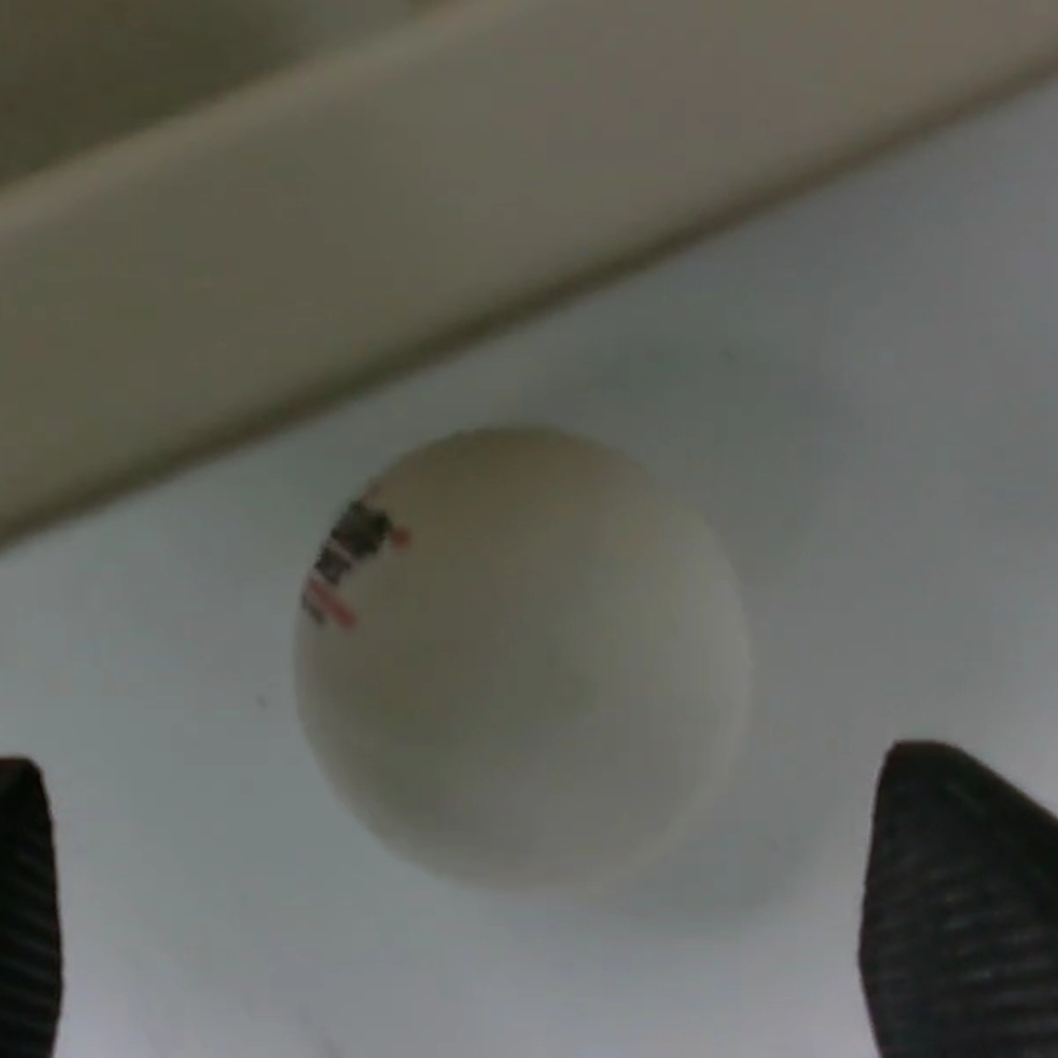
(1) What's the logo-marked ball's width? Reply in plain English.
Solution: That'd be about 3.8 cm.
